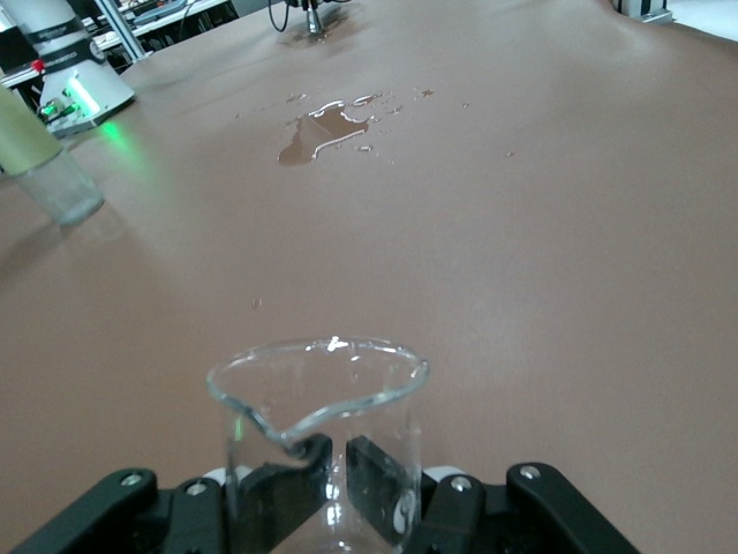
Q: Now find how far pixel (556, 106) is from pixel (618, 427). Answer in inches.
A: roughly 13.4 in
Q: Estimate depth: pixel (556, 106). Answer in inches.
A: roughly 17.4 in
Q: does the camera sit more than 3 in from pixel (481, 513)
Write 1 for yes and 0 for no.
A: 1
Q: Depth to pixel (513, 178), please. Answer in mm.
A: roughly 378 mm
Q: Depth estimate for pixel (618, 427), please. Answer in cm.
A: roughly 21.1 cm
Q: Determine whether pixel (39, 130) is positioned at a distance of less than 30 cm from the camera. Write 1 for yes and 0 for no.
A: 0
